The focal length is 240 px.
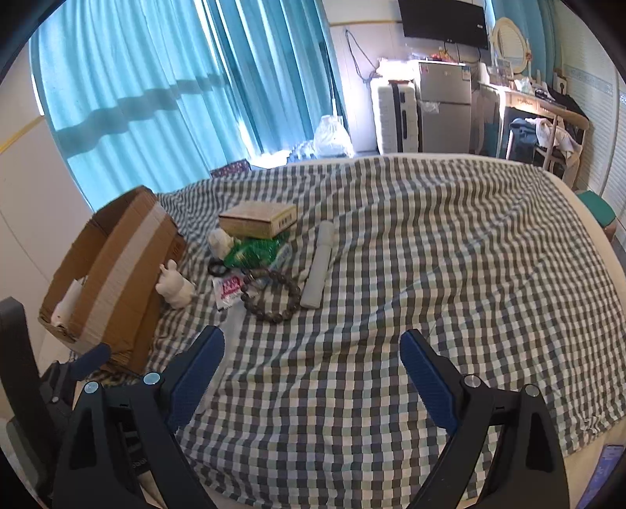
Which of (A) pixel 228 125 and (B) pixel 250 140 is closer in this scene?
(A) pixel 228 125

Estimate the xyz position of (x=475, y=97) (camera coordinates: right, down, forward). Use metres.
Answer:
(1.262, -1.283, 1.220)

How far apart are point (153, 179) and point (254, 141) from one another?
1236 millimetres

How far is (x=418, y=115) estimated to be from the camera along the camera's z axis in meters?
1.311

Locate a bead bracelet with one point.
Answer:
(270, 300)

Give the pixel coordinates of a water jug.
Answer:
(333, 135)

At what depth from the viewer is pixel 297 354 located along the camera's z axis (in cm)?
24.7

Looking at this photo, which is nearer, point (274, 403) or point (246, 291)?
point (274, 403)

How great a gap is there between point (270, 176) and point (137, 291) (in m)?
0.346

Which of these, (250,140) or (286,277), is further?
(250,140)

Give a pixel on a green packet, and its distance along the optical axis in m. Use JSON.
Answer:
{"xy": [254, 251], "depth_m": 0.310}

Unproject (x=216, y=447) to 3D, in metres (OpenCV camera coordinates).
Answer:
(-0.104, 0.197, 0.187)

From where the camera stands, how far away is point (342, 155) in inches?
60.09

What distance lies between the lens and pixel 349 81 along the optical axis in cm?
150.5

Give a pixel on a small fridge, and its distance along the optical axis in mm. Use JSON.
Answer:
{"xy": [444, 106], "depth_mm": 1186}

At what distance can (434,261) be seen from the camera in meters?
0.286

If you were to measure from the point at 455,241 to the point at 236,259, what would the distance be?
301mm

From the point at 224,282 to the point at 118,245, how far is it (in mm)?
174

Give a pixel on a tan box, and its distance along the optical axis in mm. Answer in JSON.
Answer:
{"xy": [256, 221], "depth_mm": 330}

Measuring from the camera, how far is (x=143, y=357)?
0.894 feet

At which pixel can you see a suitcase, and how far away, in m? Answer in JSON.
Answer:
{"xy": [395, 118], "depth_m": 1.336}

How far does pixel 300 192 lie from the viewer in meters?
0.430

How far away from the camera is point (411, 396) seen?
0.644 feet
